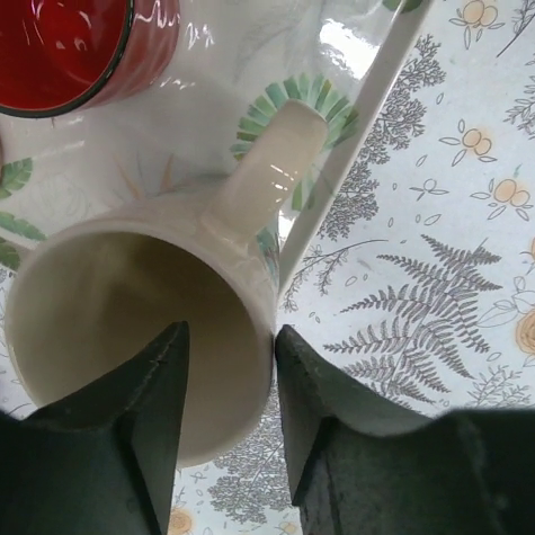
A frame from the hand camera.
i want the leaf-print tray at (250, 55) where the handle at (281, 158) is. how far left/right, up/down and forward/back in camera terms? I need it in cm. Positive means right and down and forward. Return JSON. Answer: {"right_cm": 0.5, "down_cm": 8.1, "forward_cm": -10.1}
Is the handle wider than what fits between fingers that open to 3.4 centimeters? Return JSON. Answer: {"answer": false}
